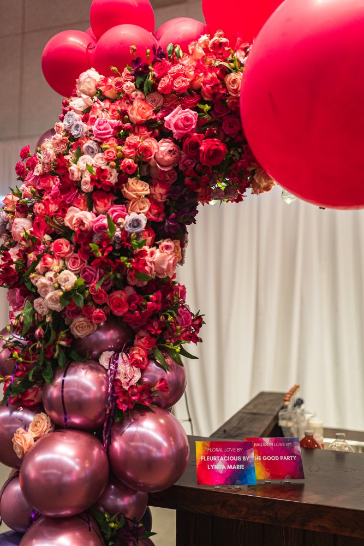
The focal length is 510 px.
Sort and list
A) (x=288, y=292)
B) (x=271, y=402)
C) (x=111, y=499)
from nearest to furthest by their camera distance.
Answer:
(x=111, y=499), (x=271, y=402), (x=288, y=292)

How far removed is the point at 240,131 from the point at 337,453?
51.5 inches

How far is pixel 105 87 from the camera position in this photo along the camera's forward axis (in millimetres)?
1586

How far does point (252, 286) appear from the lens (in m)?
4.73

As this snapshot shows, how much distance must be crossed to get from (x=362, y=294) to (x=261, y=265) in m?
0.93

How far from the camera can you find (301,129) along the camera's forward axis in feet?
3.60

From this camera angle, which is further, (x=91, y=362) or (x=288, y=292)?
(x=288, y=292)

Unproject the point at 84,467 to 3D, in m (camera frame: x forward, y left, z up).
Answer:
(1.32, 0.25, -0.51)

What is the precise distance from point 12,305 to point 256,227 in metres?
3.36

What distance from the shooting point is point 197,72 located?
1.45 m

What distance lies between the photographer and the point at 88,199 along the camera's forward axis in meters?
1.49

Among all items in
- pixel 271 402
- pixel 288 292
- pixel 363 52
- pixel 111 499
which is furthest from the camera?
pixel 288 292

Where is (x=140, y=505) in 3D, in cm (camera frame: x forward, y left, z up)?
(148, 12, -68)

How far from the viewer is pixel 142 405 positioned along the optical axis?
1454 millimetres

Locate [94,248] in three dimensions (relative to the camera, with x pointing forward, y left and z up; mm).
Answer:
(1387, 240, 66)

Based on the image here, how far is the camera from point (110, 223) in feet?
4.57

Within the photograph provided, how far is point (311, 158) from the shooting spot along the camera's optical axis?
111 cm

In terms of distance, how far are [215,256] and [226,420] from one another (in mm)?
1554

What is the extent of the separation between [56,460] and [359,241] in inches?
145

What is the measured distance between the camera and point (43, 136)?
6.61ft

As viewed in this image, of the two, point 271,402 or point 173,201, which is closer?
point 173,201

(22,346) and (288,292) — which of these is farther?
(288,292)

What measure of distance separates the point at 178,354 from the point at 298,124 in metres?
0.81
